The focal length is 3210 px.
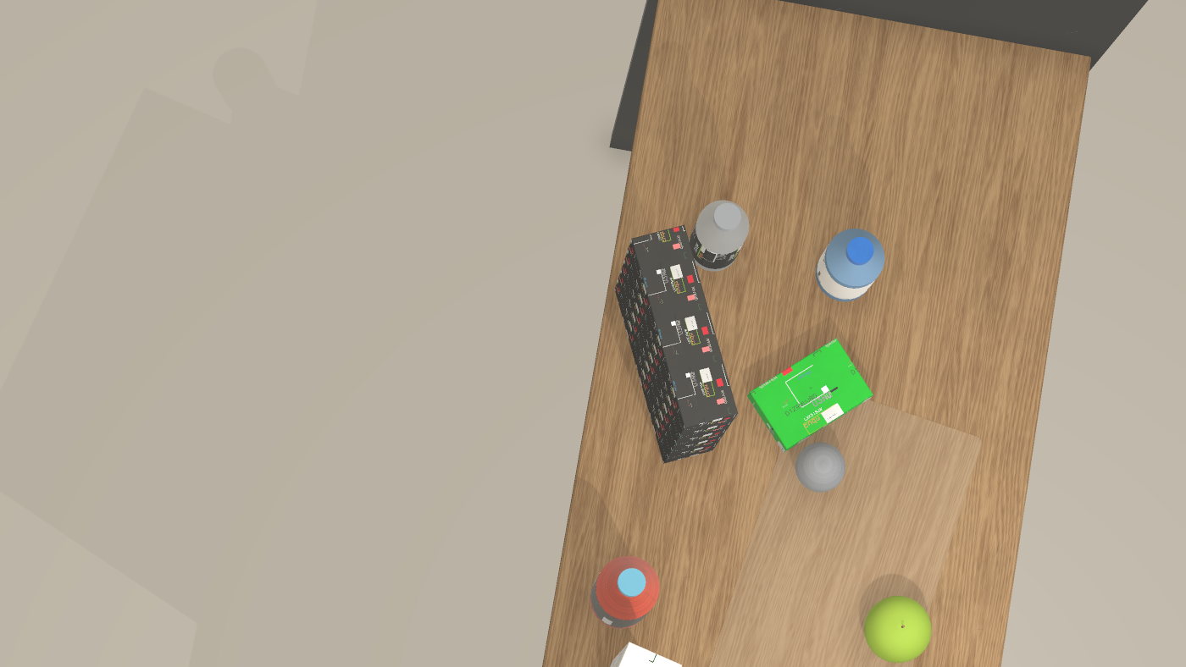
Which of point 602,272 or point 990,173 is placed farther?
point 602,272

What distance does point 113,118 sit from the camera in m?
4.607

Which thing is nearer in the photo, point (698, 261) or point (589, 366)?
point (698, 261)

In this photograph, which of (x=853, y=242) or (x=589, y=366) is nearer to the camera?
(x=853, y=242)

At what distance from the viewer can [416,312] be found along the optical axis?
4.583 metres

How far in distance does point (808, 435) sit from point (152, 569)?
1.229 m

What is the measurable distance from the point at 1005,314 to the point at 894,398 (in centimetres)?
16.5

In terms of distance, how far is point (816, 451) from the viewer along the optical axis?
363.2 cm

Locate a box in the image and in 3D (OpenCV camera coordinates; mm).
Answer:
[810,394], at (248, 70, 3662)

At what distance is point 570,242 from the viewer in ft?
15.134

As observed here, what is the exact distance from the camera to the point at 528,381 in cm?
457.5

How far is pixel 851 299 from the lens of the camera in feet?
12.157

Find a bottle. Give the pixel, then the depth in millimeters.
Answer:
[624,592], 3443 millimeters

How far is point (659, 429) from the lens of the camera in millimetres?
3622

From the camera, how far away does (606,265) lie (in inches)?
181.50

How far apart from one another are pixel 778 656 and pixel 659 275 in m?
0.509

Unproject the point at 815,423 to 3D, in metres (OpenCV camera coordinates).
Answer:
(0.253, 0.103, 3.657)

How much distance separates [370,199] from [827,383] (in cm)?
113.8

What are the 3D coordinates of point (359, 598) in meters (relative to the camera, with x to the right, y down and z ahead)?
(-0.328, 0.372, 4.510)
